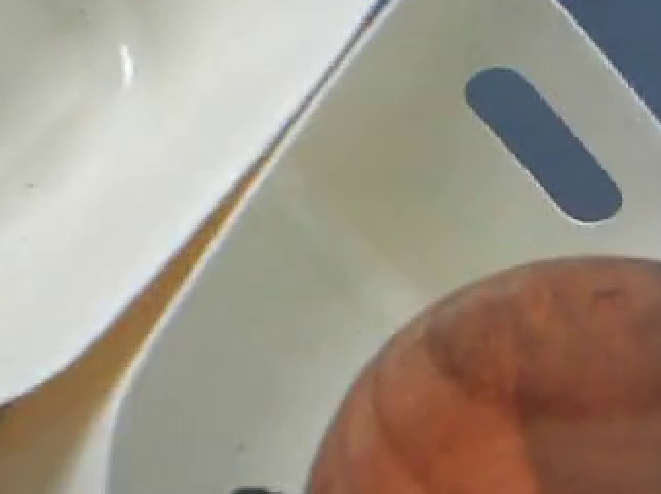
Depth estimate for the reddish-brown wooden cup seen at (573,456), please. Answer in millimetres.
85
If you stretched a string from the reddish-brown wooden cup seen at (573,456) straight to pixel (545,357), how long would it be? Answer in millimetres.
12
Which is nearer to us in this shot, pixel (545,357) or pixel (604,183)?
pixel (545,357)
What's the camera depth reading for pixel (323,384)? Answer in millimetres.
402
